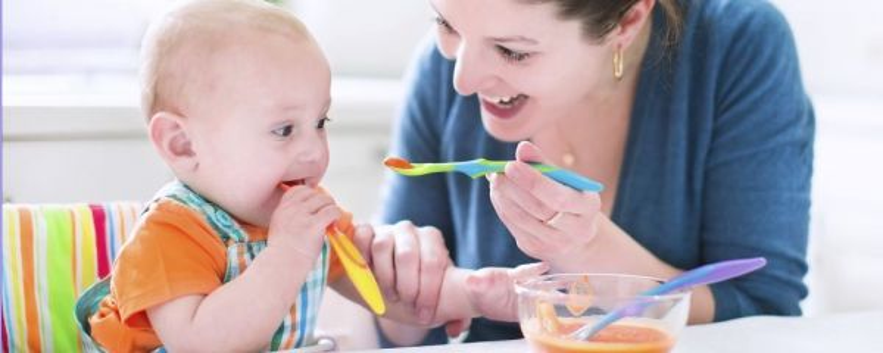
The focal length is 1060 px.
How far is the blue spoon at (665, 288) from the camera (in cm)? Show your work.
Edge pixels: (570, 336), (761, 257)
Actual size across the line of sight ≈ 18.3 cm
Size in the image = sqrt((761 - 570)^2 + (336 - 257)^2) = 207 px
Distance = focal length * actual size / size in the image = 1060 * 18.3 / 207 = 93.7 cm
